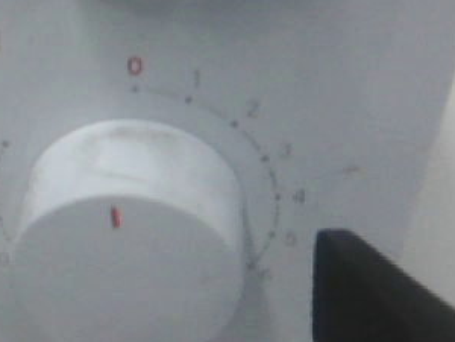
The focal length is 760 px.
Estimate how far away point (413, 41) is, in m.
0.11
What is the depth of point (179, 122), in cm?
11.6
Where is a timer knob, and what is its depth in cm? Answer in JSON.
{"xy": [129, 256], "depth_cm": 11.0}
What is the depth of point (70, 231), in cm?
10.9
